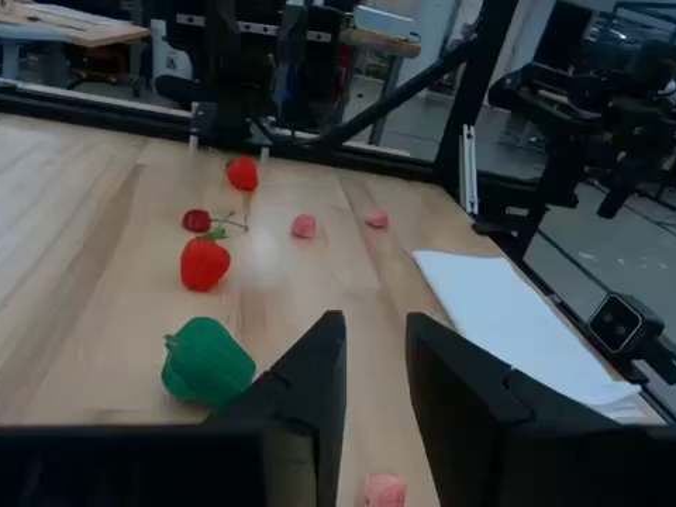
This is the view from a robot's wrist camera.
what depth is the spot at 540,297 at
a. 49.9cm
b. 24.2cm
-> a
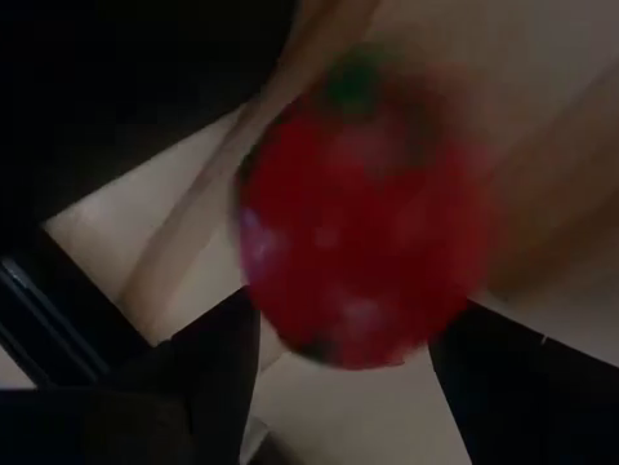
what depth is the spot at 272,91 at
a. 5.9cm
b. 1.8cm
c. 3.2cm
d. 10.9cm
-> d
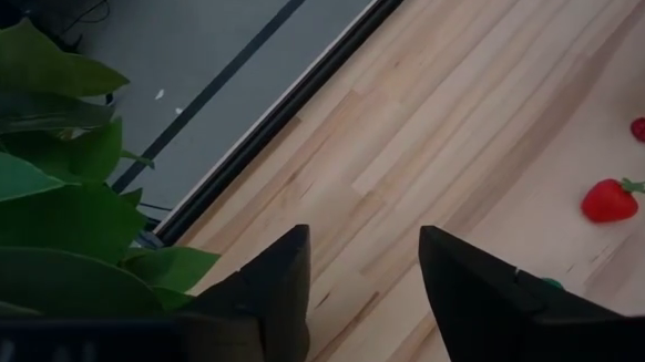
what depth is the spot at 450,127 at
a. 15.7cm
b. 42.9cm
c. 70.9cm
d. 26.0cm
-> b
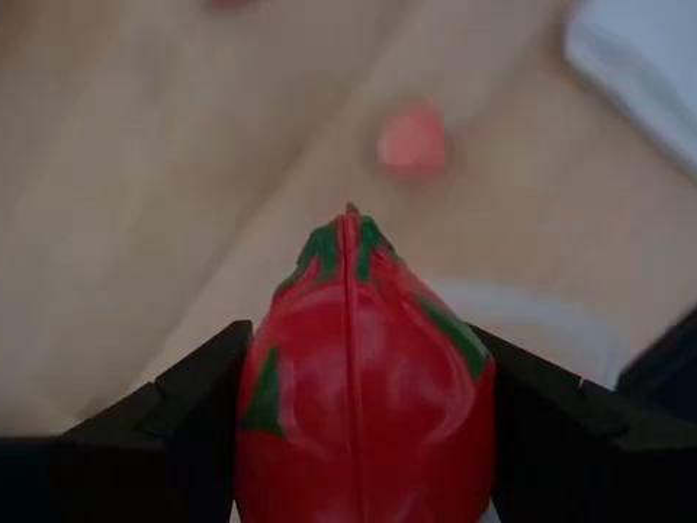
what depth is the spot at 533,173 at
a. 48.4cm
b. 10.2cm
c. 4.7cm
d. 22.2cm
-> d
